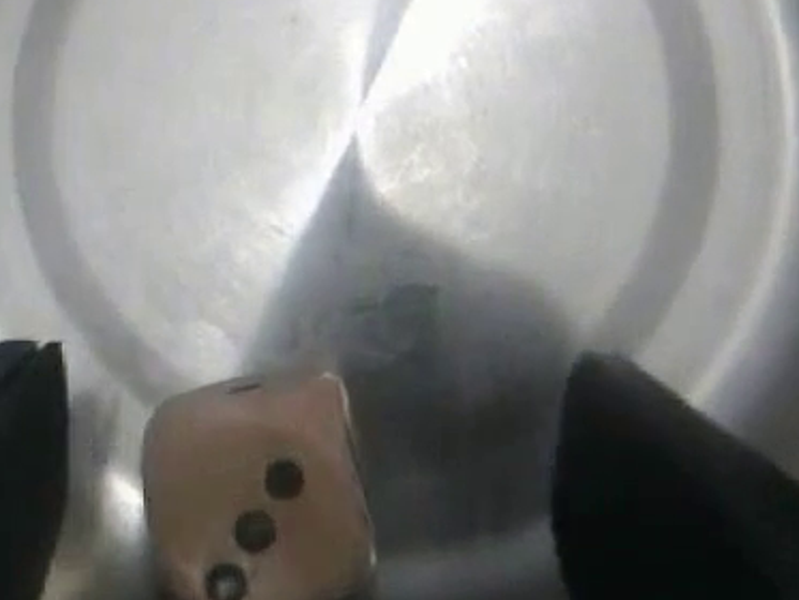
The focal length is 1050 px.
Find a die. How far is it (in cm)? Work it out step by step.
Location: (255, 500)
Opposite edges: (145, 523), (360, 483)
Apparent size = sqrt((360 - 145)**2 + (523 - 483)**2) = 219 px
Real size ~ 2.8 cm
Depth = focal length * real size / apparent size = 1050 * 2.8 / 219 = 13.4 cm
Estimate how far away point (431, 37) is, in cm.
17.6
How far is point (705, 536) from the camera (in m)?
0.083
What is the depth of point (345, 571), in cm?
13.3
